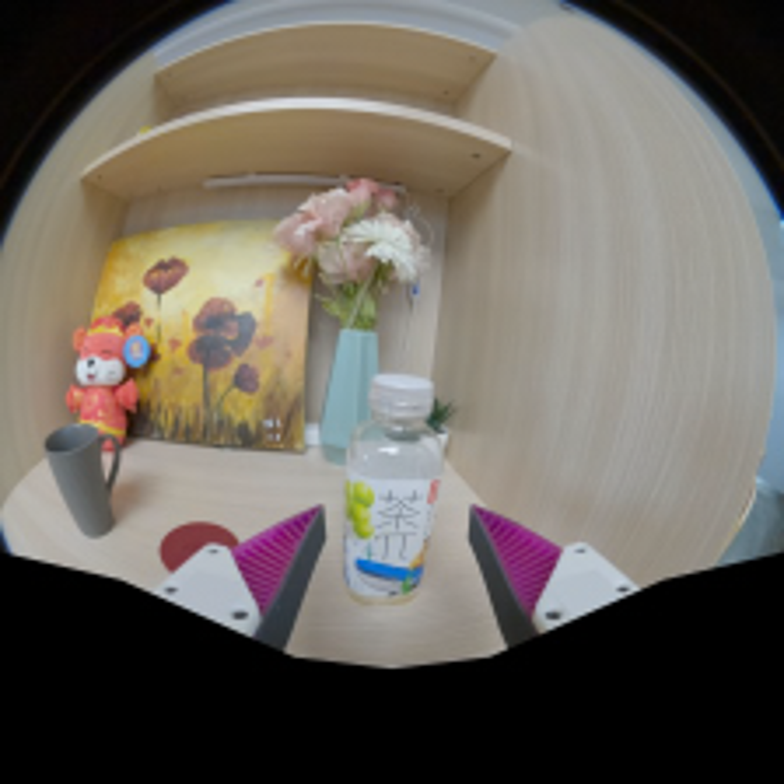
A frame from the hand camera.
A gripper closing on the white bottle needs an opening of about 5 cm.
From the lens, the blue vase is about 42 cm away.
